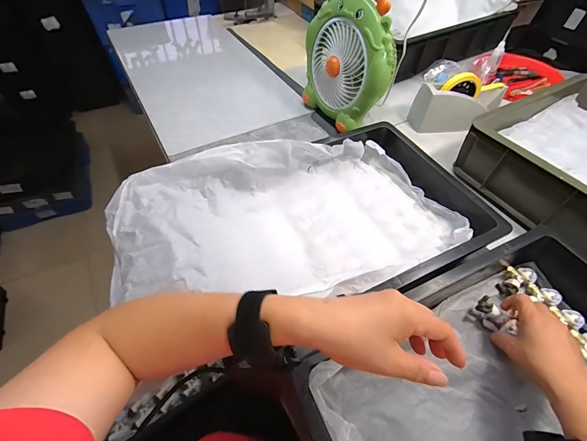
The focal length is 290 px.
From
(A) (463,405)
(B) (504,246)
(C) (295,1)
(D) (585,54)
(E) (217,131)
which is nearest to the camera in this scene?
(A) (463,405)

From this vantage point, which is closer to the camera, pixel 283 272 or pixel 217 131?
pixel 283 272

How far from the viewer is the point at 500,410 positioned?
1.165 ft

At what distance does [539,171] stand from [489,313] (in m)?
0.270

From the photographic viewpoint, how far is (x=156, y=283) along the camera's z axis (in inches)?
12.95

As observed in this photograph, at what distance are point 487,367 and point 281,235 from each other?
1.068 feet

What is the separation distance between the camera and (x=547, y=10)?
5.087 ft

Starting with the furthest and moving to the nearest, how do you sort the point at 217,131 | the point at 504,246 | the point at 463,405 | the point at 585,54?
1. the point at 585,54
2. the point at 217,131
3. the point at 504,246
4. the point at 463,405

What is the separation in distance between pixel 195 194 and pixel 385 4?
0.457 m

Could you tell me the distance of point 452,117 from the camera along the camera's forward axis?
681 millimetres

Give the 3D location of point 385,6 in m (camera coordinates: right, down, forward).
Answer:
(0.159, -0.372, 0.501)

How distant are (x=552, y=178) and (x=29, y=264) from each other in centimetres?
204.7

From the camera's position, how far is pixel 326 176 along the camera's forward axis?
52.7cm

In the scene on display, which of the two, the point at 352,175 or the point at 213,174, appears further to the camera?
the point at 352,175

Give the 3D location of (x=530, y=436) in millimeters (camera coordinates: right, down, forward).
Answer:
(254, 231, 309)

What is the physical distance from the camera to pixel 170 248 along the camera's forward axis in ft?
1.173

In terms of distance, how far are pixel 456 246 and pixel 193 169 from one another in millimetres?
399

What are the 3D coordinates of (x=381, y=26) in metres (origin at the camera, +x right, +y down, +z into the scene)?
(0.156, -0.343, 0.512)

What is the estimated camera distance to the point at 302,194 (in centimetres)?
49.9

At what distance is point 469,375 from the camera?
0.370m

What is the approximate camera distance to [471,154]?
56.9 cm

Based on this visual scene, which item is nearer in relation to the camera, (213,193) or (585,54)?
(213,193)

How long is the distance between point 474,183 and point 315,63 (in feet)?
1.437
